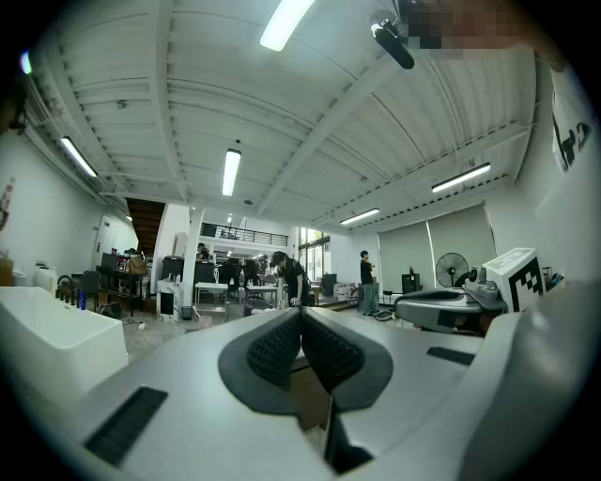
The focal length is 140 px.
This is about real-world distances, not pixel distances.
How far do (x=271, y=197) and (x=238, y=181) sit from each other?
0.84 m

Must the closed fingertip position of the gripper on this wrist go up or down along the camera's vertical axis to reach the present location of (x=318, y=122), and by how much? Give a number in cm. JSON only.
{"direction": "up", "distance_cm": 158.2}

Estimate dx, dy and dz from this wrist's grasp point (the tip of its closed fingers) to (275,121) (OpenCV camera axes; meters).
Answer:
(-0.334, -1.597, 1.461)

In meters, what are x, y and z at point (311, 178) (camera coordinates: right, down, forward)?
(0.230, -1.227, 2.834)

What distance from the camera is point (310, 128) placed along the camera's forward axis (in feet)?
5.50

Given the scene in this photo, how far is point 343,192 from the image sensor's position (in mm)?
3269

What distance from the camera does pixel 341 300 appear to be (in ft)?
16.20

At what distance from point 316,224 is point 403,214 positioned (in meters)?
3.06

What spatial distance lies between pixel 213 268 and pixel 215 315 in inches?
49.00

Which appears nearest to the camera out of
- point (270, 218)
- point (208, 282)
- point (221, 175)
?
point (221, 175)

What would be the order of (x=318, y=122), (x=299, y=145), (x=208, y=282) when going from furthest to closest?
(x=208, y=282) → (x=299, y=145) → (x=318, y=122)

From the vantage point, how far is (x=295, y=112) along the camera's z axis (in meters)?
1.44

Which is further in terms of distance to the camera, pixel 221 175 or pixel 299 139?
pixel 221 175

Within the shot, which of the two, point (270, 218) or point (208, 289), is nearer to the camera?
point (208, 289)

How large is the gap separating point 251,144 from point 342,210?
300.6 centimetres

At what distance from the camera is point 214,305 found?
3173mm

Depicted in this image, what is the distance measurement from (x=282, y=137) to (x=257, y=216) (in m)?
2.71

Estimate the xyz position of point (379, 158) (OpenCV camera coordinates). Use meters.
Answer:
(1.396, -1.399, 2.124)

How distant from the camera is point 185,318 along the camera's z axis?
8.181 ft

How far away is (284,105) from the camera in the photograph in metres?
1.35

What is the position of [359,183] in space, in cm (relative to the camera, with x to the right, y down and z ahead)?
(130.1, -119.9, 290.7)

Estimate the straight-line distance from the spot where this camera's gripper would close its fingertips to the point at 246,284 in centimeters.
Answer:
415.1

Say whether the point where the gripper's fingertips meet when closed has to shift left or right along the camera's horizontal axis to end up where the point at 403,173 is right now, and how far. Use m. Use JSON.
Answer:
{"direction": "right", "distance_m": 2.096}

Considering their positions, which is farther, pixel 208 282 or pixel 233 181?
pixel 208 282

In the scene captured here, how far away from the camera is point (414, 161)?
2020 millimetres

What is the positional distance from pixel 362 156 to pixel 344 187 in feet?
3.18

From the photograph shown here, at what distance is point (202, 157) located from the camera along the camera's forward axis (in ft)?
6.76
